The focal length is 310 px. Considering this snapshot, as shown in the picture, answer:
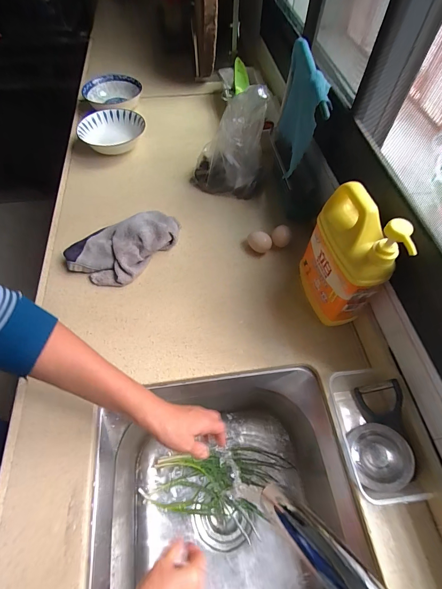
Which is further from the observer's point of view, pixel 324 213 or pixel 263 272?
pixel 263 272

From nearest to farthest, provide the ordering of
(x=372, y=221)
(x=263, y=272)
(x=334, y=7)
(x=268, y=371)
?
1. (x=372, y=221)
2. (x=268, y=371)
3. (x=263, y=272)
4. (x=334, y=7)

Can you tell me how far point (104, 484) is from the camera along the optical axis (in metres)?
0.47

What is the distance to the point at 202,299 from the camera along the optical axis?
2.023ft

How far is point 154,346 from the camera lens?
55.3 cm

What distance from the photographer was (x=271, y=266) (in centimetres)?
65.8

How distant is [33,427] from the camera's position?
1.557 feet

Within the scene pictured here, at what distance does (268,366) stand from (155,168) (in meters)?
0.60

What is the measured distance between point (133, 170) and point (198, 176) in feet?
0.64

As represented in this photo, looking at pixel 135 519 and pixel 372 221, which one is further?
pixel 135 519

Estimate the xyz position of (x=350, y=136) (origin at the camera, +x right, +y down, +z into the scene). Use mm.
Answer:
(242, -294, 573)

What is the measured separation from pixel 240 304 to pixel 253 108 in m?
0.37

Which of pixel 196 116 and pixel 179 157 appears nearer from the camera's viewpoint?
pixel 179 157

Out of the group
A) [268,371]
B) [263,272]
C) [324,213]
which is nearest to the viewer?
[324,213]

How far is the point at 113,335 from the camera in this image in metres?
0.56

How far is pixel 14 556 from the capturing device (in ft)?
1.29

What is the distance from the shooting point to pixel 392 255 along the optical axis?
0.40m

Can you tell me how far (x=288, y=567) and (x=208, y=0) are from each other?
4.300 feet

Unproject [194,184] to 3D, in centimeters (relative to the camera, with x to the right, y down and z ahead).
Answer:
(-7.1, -28.7, 80.4)

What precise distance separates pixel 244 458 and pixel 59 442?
34.0 cm

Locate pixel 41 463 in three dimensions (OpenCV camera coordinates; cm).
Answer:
(-26.3, 24.7, 45.0)

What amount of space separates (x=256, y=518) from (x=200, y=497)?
10.8cm

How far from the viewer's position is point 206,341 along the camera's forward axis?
22.22 inches
